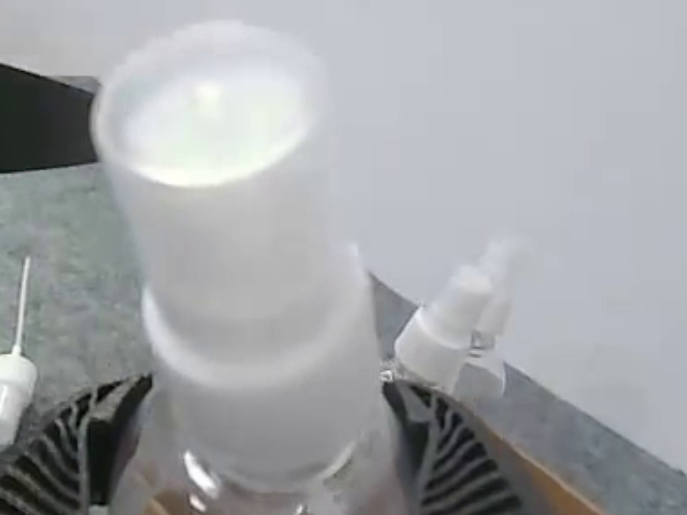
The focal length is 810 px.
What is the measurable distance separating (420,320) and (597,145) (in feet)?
0.793

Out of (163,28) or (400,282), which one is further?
(163,28)

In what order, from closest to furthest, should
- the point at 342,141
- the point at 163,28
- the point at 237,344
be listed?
the point at 237,344
the point at 342,141
the point at 163,28

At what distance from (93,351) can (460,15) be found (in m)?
0.303

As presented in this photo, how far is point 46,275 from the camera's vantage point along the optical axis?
0.469m

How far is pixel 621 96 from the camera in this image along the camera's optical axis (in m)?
0.470

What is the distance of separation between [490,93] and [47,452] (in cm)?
45.1

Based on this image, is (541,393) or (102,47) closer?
(541,393)

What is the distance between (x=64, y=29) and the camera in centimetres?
75.4

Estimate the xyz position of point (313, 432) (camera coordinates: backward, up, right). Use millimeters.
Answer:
(-106, -23, -4)

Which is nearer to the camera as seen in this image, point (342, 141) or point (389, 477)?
point (389, 477)

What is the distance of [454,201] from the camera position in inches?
21.53

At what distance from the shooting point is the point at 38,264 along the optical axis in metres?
0.476

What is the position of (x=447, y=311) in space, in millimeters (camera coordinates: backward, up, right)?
(-284, -19, 36)

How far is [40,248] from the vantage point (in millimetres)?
491

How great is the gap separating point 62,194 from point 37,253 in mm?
88

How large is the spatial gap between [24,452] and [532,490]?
63mm

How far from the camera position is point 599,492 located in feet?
1.494

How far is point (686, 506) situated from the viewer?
471 mm

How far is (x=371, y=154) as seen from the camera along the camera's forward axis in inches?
22.74

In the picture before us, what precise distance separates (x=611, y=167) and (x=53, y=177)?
14.87 inches

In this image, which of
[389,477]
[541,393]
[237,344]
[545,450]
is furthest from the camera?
[541,393]

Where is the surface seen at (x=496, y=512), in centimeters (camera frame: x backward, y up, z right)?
(-9.7, -2.9, 1.7)
